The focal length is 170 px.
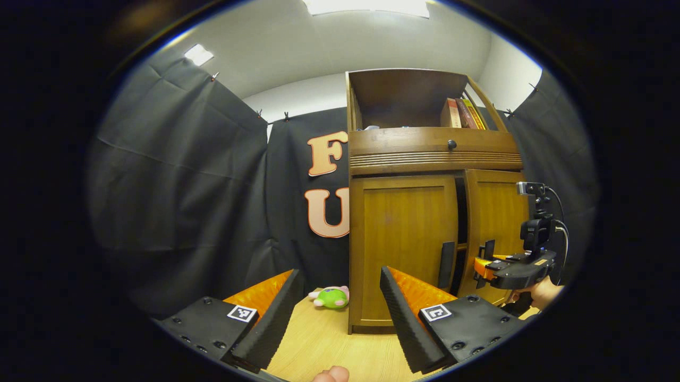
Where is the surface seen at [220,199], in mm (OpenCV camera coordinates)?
(-552, 30, 655)

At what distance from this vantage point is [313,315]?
1.825 ft

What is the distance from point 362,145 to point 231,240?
0.77 metres

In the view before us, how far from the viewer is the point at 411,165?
15.85 inches

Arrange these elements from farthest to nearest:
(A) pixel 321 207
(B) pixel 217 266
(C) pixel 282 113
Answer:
(C) pixel 282 113 → (A) pixel 321 207 → (B) pixel 217 266

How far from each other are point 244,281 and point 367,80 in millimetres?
1325

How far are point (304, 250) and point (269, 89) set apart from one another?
103.80 inches

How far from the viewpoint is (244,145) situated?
2.863 ft

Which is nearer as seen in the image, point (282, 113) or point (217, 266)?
point (217, 266)

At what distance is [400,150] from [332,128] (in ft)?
2.59

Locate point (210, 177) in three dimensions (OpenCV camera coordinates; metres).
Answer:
(-0.572, -0.082, 0.601)

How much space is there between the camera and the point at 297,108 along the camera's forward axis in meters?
1.85

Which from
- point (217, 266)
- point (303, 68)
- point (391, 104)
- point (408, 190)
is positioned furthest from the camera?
point (303, 68)

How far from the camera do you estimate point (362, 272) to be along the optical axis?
0.40 meters

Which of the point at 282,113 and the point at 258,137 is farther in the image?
the point at 282,113

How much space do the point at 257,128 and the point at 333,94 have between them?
1252mm

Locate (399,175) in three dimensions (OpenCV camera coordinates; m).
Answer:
(0.156, -0.052, 0.416)

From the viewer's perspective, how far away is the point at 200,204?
531 mm

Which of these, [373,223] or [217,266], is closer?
[373,223]

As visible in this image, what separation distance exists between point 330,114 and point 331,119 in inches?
2.41

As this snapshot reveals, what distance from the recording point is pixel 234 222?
2.408 feet

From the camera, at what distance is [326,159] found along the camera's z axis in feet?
3.39

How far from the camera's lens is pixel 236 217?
2.476 feet
